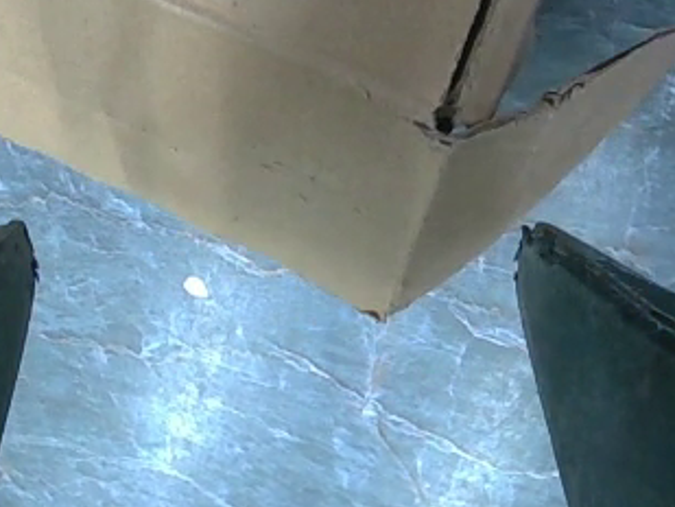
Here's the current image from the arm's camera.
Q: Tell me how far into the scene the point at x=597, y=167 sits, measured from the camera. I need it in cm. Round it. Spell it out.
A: eighteen centimetres
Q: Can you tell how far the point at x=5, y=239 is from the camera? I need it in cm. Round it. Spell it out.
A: thirteen centimetres
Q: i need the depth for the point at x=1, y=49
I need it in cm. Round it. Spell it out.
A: thirteen centimetres
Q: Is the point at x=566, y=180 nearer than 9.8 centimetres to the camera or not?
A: no
